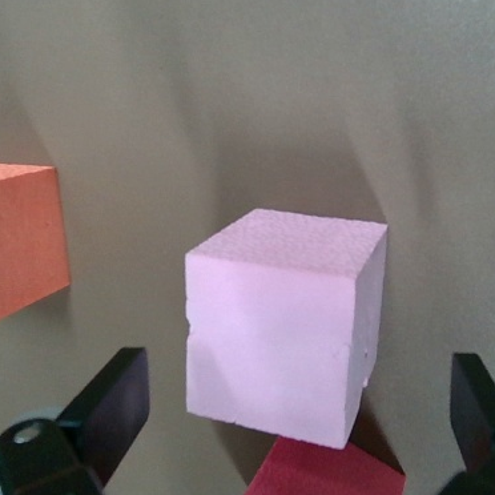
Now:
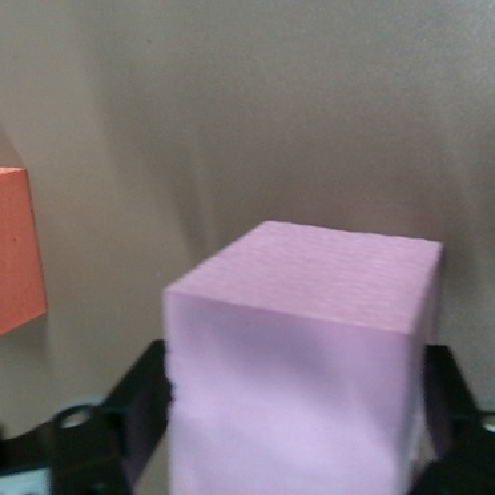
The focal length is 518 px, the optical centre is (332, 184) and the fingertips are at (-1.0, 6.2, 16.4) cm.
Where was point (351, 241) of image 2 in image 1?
[320, 223]
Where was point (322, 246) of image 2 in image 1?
[298, 227]
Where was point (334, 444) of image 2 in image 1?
[301, 360]
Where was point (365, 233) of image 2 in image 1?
[331, 218]
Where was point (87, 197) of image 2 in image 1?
[107, 190]
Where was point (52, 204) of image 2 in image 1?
[76, 196]
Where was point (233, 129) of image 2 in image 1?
[228, 138]
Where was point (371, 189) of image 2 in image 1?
[336, 185]
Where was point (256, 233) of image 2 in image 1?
[248, 217]
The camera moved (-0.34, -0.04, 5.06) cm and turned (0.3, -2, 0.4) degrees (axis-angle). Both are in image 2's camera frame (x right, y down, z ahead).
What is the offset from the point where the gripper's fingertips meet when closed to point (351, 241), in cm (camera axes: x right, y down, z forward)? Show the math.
Match in image 1: (320, 223)
Lens distortion: small
With the camera's turn undone = (320, 223) rotated by (-0.3, 2, -0.4) degrees = (338, 226)
Shift in y = 226 − 241 = -15 px
Pixels from centre = 226 − 184 = 42 px
Depth = (focal length × move down − pixels from centre × move ahead) ÷ shift = (518 × (-0.04) − 42 × 5.06) ÷ (-15) = (-20.72 − 212.52) ÷ (-15) = -233.24 ÷ (-15) = 15.5 cm
Right of the camera = (x − centre x) × depth ÷ focal length = (351 − 332) × 15.5 ÷ 518 = 0.6 cm
Down from the camera = (y − centre y) × depth ÷ focal length = (241 − 184) × 15.5 ÷ 518 = 1.7 cm
From the fingertips = (right, down, depth) − fingertips = (0.6, 1.7, 15.5) − (-1.0, 6.2, 16.4) = (1.6, -4.5, -0.9) cm
Between the fingers? no
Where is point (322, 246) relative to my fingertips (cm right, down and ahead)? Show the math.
Match in image 1: (298, 227)
Lens distortion: small
With the camera's turn undone = (298, 227) rotated by (-0.3, 2, -0.4) degrees = (316, 230)
Shift in y = 230 − 246 = -16 px
Pixels from centre = 230 − 184 = 46 px
Depth = (focal length × move down − pixels from centre × move ahead) ÷ shift = (518 × (-0.04) − 46 × 5.06) ÷ (-16) = (-20.72 − 232.76) ÷ (-16) = -253.48 ÷ (-16) = 15.8 cm
Right of the camera = (x − centre x) × depth ÷ focal length = (322 − 332) × 15.8 ÷ 518 = -0.3 cm
Down from the camera = (y − centre y) × depth ÷ focal length = (246 − 184) × 15.8 ÷ 518 = 1.9 cm
From the fingertips = (right, down, depth) − fingertips = (-0.3, 1.9, 15.8) − (-1.0, 6.2, 16.4) = (0.7, -4.3, -0.6) cm
Between the fingers? no
